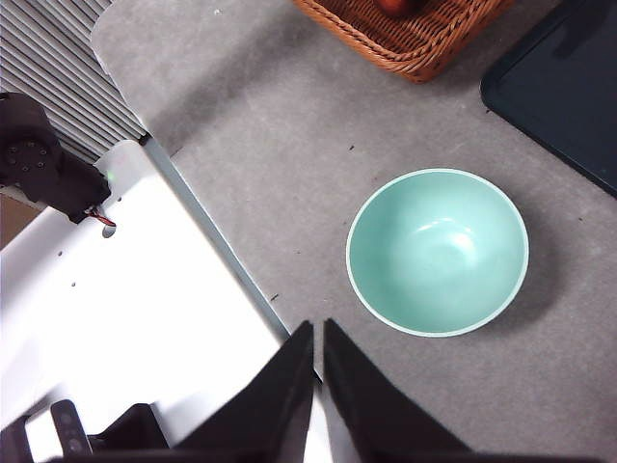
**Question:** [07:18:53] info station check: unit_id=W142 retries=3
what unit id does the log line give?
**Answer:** the log gives the unit id as W142.

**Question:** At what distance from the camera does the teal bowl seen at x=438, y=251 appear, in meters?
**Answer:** 0.344 m.

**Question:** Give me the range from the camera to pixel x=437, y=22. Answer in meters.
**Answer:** 0.418 m.

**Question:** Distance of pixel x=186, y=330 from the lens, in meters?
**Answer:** 0.408 m.

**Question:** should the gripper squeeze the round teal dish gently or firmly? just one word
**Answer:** gently

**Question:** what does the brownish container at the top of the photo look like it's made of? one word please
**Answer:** wicker

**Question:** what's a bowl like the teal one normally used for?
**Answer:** it's normally used for holding or serving food.

